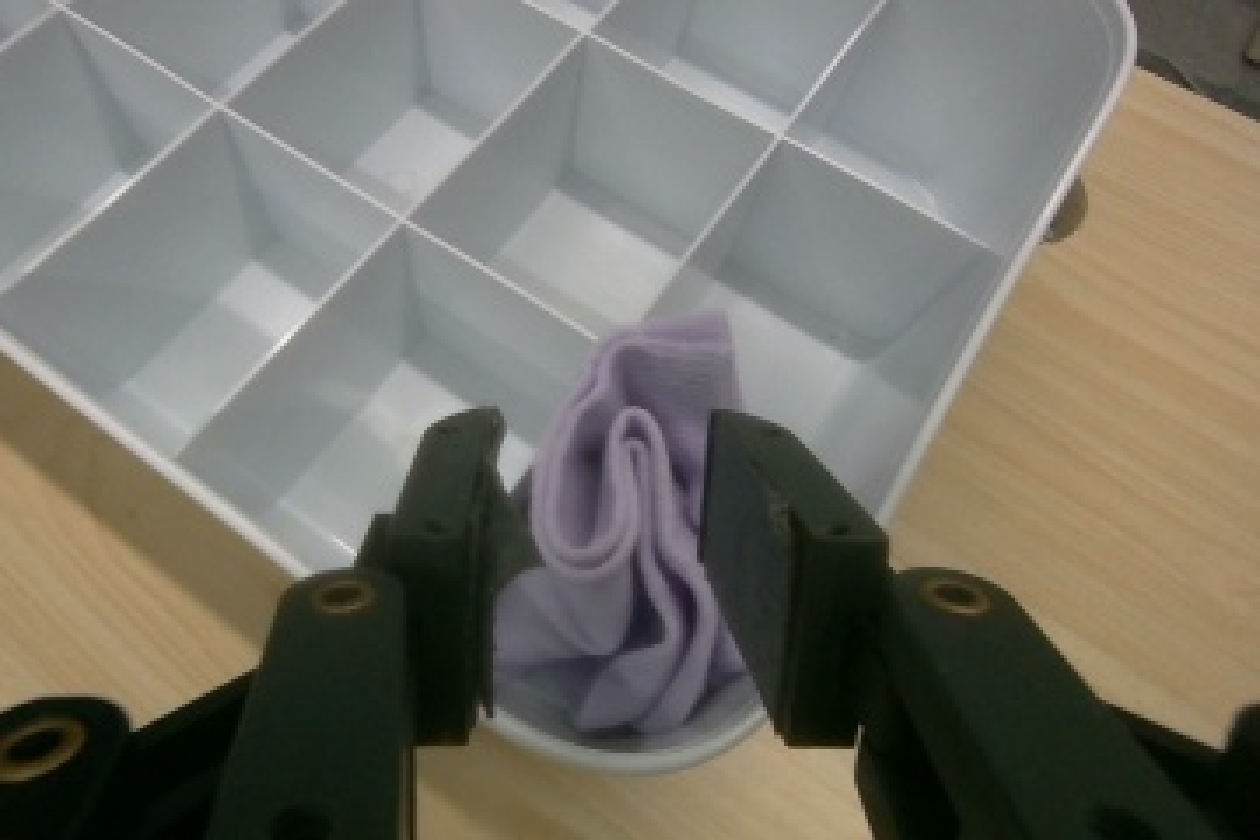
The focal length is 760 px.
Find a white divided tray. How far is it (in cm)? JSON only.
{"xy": [302, 218], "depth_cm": 21.9}
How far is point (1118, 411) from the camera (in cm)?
23.1
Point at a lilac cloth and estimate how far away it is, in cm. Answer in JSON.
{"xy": [610, 631], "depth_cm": 13.4}
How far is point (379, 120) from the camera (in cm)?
25.4
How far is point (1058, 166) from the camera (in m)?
0.177
